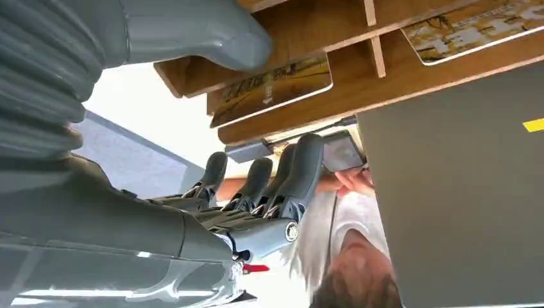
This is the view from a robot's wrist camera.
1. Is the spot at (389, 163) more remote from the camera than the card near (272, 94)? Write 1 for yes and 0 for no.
1
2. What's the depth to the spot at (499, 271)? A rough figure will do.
Close to 8 inches.
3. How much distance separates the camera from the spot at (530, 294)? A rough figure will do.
7 inches from the camera.
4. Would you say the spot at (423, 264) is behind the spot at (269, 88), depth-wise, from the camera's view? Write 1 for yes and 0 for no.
1
